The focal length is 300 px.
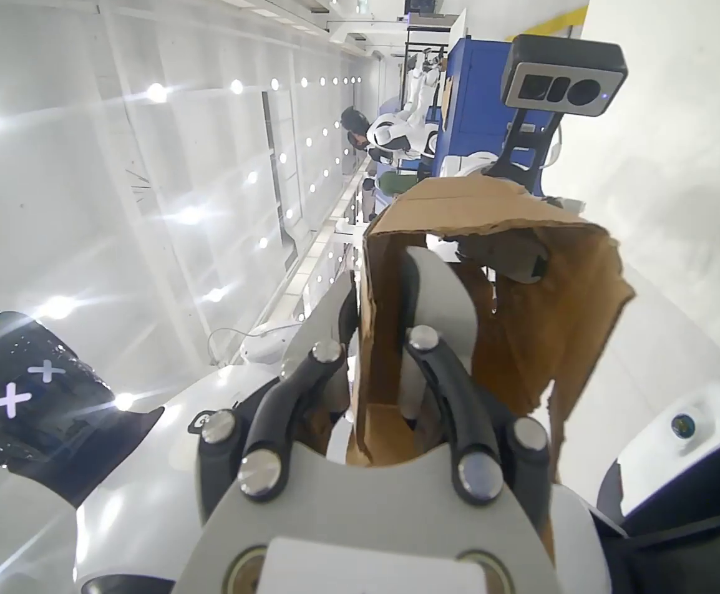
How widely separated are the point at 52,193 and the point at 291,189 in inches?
155.40

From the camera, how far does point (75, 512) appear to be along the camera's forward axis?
1.200ft

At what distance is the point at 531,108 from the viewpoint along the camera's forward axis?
0.613ft

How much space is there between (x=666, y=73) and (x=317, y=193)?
7057 millimetres

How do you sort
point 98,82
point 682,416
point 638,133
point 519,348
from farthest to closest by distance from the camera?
point 98,82, point 682,416, point 638,133, point 519,348

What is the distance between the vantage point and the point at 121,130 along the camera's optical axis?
10.060 ft

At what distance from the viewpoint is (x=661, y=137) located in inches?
12.06

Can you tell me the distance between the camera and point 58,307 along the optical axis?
2816 mm

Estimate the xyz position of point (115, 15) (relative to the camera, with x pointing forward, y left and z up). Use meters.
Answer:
(2.730, 2.707, 3.059)

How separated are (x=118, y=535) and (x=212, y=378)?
191mm

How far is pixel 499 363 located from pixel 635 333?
126.9 centimetres

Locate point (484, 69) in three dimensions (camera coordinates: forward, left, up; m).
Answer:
(0.948, -0.447, 0.802)

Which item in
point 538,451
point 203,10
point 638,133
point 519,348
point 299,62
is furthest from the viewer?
point 299,62

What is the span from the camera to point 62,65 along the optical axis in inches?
96.05

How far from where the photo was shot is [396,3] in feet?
15.805

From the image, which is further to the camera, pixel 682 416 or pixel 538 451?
pixel 682 416

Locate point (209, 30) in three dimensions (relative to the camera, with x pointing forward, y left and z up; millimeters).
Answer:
(3773, 2164, 3819)

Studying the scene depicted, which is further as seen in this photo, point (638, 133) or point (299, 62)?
point (299, 62)

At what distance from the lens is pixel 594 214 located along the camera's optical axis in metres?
0.427

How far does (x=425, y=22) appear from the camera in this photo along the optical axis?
378.1cm

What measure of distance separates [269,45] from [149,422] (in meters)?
6.718

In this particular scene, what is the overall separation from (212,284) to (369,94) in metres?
5.527

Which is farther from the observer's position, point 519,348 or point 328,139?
point 328,139
